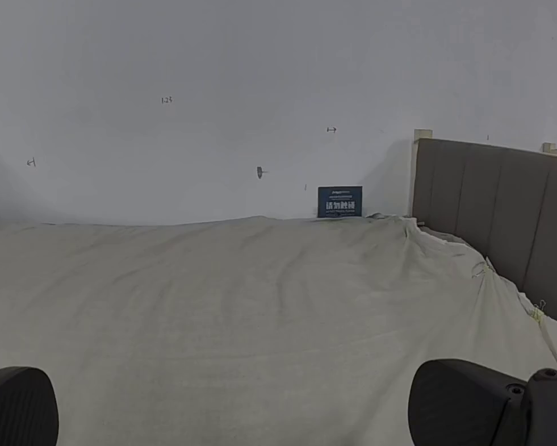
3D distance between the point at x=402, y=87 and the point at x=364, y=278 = 0.836 m
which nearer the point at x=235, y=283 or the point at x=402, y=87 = The point at x=235, y=283
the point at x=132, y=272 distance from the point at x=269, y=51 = 0.885 m
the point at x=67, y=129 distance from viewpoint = 1.069 m
